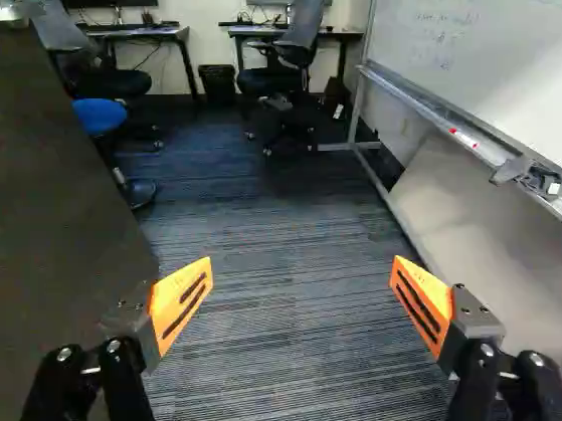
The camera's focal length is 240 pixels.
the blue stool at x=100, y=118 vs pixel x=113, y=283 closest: pixel x=113, y=283
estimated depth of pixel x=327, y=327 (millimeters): 968
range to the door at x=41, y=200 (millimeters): 566
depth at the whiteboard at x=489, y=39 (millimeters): 677
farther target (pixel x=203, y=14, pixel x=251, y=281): pixel x=203, y=14
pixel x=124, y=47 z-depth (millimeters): 2588
